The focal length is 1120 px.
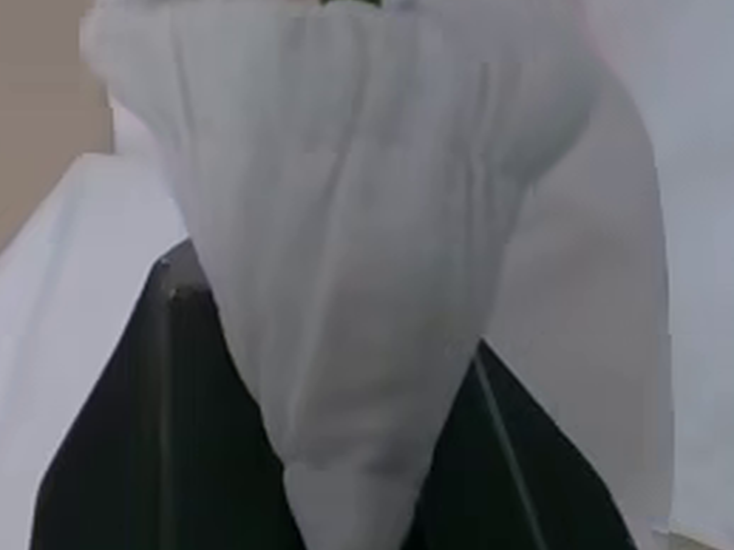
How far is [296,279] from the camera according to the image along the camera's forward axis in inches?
2.47

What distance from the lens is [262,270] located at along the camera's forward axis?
6.3 centimetres

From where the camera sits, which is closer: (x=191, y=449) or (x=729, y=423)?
(x=191, y=449)

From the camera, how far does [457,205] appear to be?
0.212 ft

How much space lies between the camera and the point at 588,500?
2.65 inches

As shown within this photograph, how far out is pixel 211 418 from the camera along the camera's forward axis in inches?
2.47

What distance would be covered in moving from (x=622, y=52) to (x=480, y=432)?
18.0 cm

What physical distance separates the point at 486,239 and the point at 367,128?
0.010 m

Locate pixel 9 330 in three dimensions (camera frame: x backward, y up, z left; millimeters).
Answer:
(-224, -12, 73)

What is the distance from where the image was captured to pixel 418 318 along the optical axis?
0.211 ft

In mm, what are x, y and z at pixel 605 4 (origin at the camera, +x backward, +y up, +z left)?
(-236, 55, -48)

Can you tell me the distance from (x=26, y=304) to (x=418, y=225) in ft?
0.580

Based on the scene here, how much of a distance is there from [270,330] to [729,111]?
0.609 ft

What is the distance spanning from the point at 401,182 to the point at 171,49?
0.050 ft

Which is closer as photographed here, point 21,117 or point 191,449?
point 191,449

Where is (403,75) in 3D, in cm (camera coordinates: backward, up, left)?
(-6.2, 1.1, -0.2)

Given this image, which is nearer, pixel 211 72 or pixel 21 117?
pixel 211 72

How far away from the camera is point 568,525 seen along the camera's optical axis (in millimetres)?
66

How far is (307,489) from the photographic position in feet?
0.207

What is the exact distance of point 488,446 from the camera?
0.067 meters
